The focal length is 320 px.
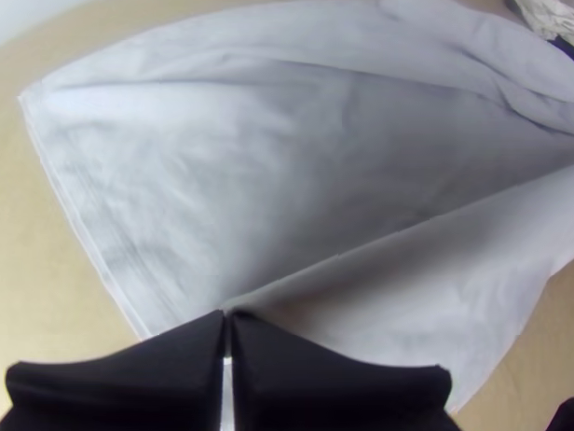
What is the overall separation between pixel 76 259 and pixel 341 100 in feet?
0.673

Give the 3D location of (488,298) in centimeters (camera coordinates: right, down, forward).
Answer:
(13.4, 4.9, 17.4)

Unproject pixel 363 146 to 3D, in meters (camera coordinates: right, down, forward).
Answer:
(0.052, -0.045, 0.207)

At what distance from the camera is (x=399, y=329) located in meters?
0.158

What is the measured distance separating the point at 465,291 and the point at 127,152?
0.754 feet

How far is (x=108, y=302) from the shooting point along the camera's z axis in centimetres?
14.4

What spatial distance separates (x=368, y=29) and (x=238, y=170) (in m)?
0.219

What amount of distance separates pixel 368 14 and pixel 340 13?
0.036m

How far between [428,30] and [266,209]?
279mm

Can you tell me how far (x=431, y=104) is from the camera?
0.239m

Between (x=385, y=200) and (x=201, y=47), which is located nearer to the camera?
(x=385, y=200)

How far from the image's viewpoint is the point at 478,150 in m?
0.225

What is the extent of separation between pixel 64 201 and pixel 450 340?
0.809ft

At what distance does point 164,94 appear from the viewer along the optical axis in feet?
0.683

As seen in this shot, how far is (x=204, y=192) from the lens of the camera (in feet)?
0.583

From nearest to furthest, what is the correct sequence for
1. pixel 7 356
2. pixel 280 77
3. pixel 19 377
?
pixel 19 377, pixel 7 356, pixel 280 77

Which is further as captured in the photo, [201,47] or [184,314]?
[201,47]

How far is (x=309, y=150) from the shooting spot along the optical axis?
199 mm

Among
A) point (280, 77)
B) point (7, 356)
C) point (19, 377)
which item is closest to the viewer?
point (19, 377)

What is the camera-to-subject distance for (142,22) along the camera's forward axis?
0.829 ft

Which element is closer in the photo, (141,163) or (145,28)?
(141,163)

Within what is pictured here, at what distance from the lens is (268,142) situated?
198 mm

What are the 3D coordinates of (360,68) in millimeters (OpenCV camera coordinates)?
(65, -122, 245)
